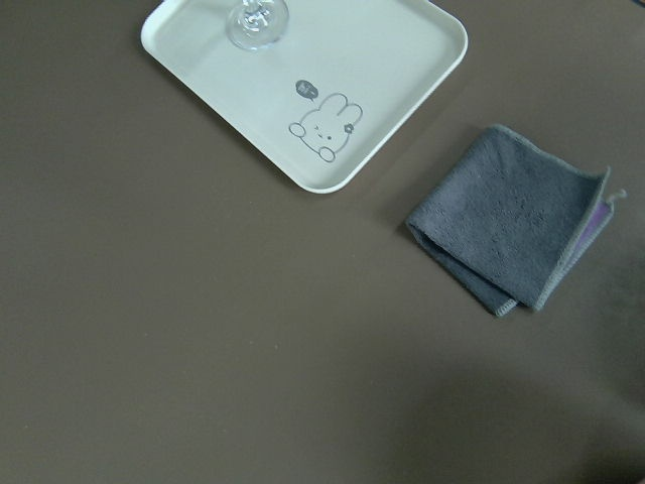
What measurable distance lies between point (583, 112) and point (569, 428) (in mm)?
263

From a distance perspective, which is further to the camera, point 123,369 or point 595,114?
point 123,369

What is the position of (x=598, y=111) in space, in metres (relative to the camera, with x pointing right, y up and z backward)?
(0.239, 0.112, -0.405)

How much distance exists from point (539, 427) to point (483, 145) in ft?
0.77

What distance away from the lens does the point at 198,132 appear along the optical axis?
478mm

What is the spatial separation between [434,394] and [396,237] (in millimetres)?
135

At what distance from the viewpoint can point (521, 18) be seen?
0.44 m

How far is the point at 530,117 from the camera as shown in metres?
0.41

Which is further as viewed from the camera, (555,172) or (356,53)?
(356,53)

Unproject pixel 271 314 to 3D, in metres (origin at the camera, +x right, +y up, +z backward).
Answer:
(-0.047, -0.066, -0.418)

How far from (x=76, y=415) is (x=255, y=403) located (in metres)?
0.17

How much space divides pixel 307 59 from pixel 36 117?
1.036 ft

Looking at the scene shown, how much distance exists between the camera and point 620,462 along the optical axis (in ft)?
1.12

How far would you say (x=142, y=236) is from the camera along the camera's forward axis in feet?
1.51

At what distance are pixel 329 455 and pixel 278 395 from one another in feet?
0.21

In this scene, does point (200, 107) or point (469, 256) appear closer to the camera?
point (469, 256)

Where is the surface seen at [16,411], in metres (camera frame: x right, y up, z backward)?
(-0.293, -0.163, -0.442)

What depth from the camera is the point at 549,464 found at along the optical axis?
13.74 inches

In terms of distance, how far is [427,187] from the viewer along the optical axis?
1.370ft

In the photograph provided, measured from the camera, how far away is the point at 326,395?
0.39 metres

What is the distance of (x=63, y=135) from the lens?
0.51 metres

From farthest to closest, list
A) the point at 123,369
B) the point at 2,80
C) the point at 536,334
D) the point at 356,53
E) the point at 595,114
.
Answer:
the point at 2,80
the point at 356,53
the point at 123,369
the point at 595,114
the point at 536,334

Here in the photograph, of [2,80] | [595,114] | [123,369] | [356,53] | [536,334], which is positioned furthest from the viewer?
[2,80]
